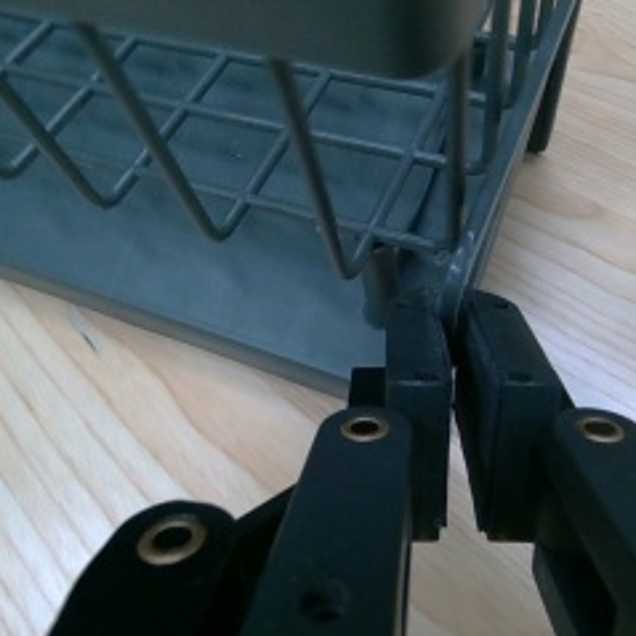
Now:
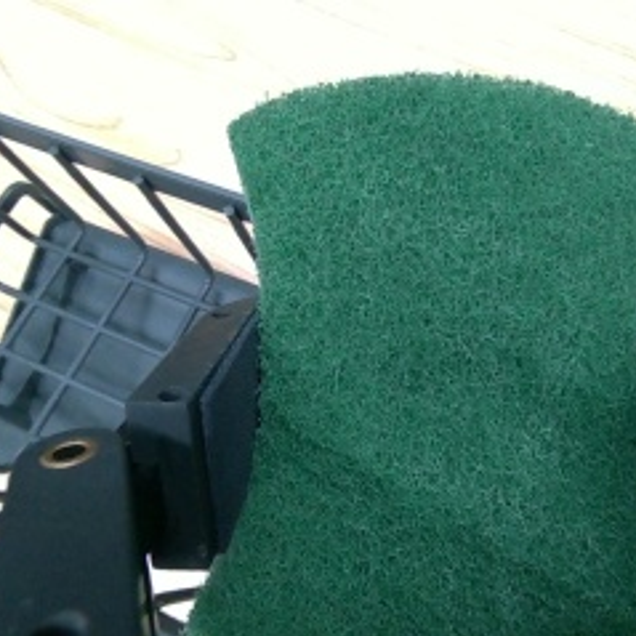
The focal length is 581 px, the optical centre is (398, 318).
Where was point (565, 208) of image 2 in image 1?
out of view
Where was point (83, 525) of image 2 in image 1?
on the gripper
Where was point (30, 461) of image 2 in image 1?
on the gripper
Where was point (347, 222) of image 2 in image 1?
out of view
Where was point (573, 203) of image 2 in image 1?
out of view
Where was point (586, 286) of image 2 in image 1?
out of view
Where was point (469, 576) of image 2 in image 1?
out of view
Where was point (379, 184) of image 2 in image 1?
out of view
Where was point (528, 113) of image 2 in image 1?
out of view
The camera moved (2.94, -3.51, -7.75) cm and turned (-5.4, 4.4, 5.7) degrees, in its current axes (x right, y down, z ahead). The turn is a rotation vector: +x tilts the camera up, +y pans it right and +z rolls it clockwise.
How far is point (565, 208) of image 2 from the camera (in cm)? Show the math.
In image 1: out of view, so can't triangulate
Estimated depth ≈ 8.1 cm
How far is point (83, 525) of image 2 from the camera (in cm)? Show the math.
In image 1: it moves with the camera, so can't triangulate
Estimated depth ≈ 5.4 cm
